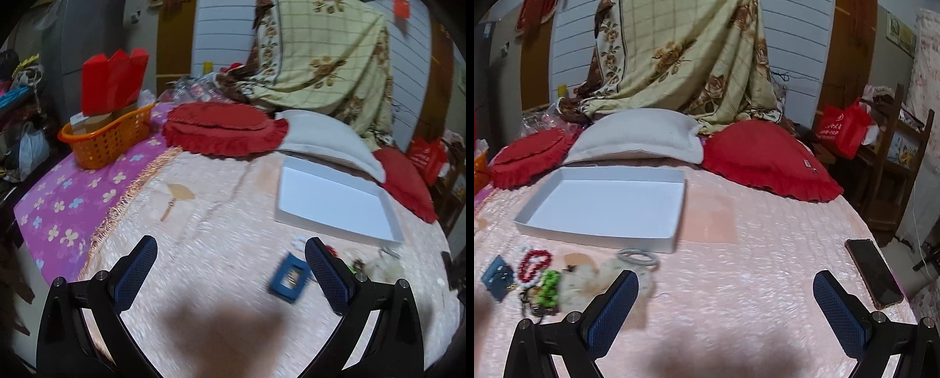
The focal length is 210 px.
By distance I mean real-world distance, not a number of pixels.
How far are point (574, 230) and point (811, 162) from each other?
55.2cm

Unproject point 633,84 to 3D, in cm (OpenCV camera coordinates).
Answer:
(-38.2, -54.5, 92.8)

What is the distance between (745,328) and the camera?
0.201 metres

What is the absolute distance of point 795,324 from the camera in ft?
0.662

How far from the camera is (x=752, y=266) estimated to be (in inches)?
11.16

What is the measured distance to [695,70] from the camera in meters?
0.835

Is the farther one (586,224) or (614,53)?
(614,53)

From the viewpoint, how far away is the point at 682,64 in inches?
33.83

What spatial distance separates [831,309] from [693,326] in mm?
183

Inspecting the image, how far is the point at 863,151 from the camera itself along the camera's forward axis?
2.781 feet

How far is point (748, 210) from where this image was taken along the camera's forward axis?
15.74 inches

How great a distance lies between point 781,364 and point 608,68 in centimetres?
132.0

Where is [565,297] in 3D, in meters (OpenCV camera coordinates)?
(-0.178, 0.124, 0.184)

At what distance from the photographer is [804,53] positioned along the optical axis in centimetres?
94.5

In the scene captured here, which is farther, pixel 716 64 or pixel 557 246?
pixel 716 64

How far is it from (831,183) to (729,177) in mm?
282

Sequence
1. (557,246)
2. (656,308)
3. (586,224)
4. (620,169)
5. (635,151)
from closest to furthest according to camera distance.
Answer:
(656,308), (557,246), (586,224), (620,169), (635,151)

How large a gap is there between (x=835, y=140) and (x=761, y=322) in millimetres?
1003

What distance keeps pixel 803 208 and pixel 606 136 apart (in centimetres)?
52.6

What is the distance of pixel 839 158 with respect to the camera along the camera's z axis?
3.272ft

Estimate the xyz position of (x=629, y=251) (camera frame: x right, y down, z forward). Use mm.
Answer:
(-119, 90, 286)

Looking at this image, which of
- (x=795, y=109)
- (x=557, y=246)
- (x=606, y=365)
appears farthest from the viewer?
(x=795, y=109)

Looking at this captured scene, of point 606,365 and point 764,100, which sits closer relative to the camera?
point 606,365
